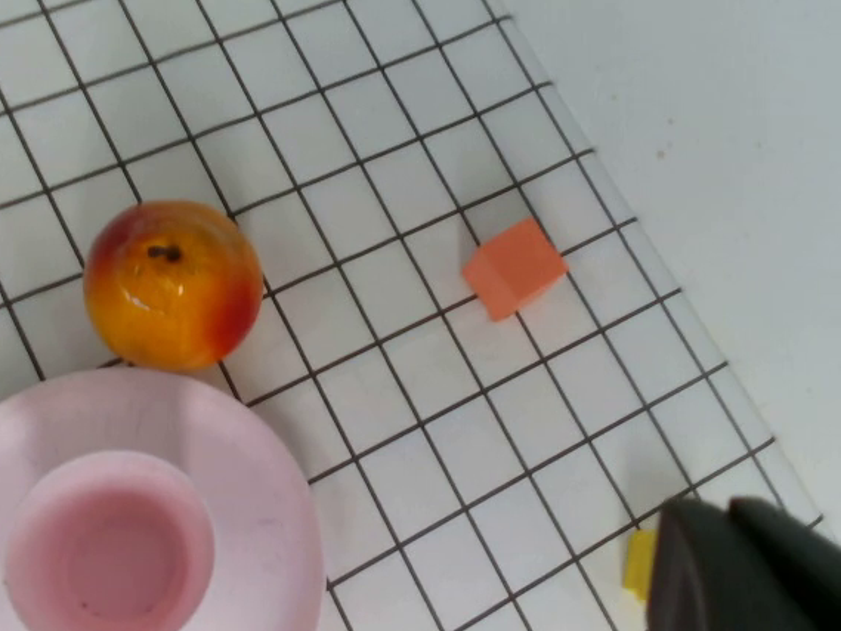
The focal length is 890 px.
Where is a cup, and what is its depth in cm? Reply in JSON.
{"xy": [111, 553], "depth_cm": 41.2}
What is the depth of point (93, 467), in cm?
38.7
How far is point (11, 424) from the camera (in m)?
0.429
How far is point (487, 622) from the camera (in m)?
0.471
